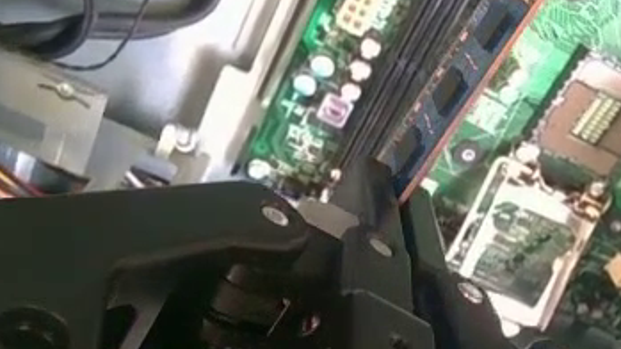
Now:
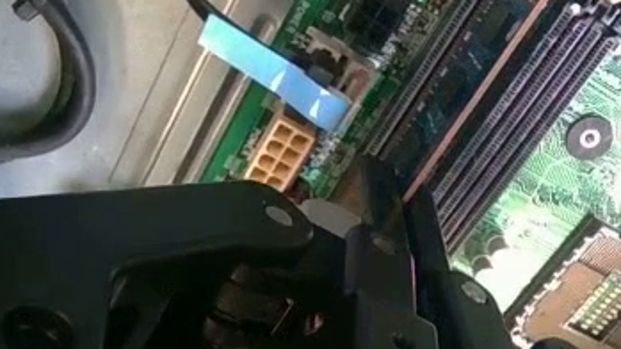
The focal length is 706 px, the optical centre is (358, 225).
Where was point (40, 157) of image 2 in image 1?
[191, 27]
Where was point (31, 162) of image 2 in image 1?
[180, 34]
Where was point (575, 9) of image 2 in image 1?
out of view
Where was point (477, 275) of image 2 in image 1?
[502, 96]
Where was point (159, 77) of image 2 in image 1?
out of view
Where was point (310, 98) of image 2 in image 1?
out of view
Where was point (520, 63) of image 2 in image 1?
out of view
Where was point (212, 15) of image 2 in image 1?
out of view
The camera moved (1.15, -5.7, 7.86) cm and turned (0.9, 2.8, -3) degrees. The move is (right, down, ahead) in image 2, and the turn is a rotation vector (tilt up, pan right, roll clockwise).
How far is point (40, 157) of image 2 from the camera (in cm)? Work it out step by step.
Match in image 1: (191, 27)
Lens distortion: small
With the camera's turn undone = (191, 27) rotated by (-0.9, -2.8, 3) degrees = (165, 27)
Disparity in y = 27 - 157 = -130 px
Pixels from centre = 27 - 225 = -198 px
Depth = (focal length * move down - pixels from centre * move ahead) / disparity = (706 * (-5.7) - (-198) * 7.86) / (-130) = (-4024.2 - (-1556.28)) / (-130) = -2467.92 / (-130) = 19.0 cm
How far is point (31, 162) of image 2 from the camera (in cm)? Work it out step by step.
Match in image 1: (180, 34)
Lens distortion: small
With the camera's turn undone = (180, 34) rotated by (-0.9, -2.8, 3) degrees = (154, 33)
Disparity in y = 33 - 162 = -129 px
Pixels from centre = 33 - 225 = -192 px
Depth = (focal length * move down - pixels from centre * move ahead) / disparity = (706 * (-5.7) - (-192) * 7.86) / (-129) = (-4024.2 - (-1509.12)) / (-129) = -2515.08 / (-129) = 19.5 cm
